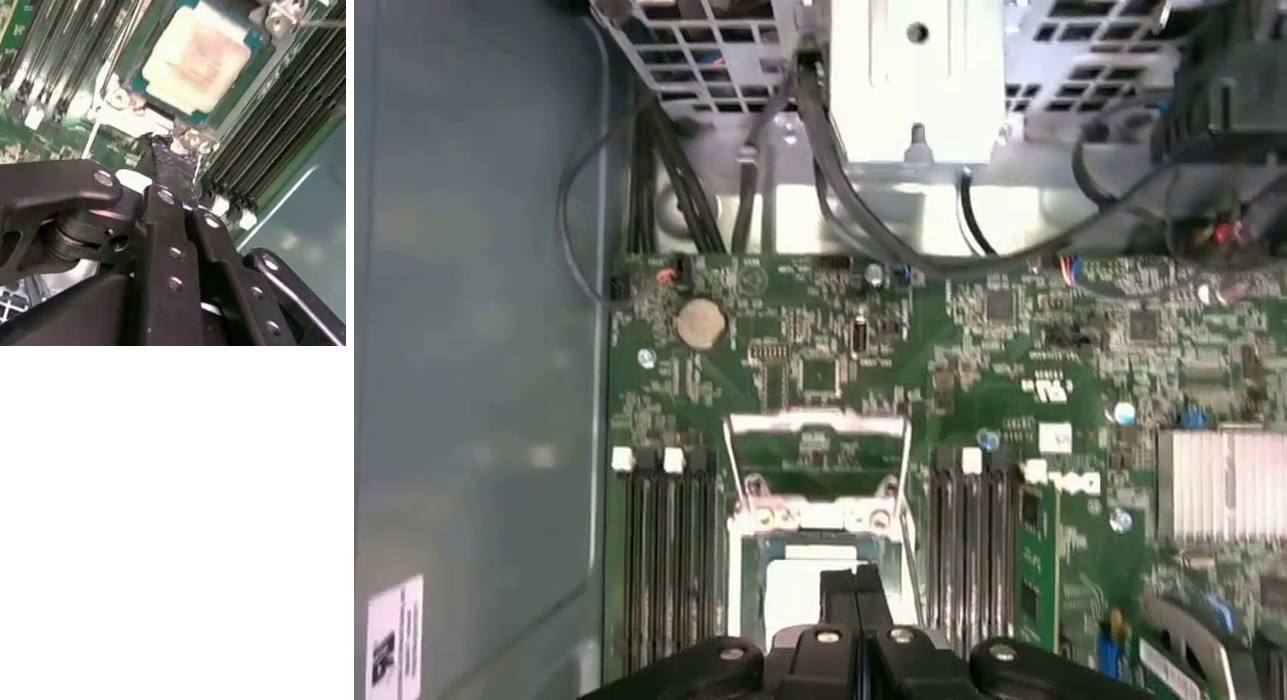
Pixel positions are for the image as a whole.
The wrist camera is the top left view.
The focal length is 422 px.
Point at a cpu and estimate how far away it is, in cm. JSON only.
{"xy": [200, 54], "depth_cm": 20.1}
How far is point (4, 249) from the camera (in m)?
0.096
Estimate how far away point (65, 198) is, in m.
0.100
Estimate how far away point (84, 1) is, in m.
0.192
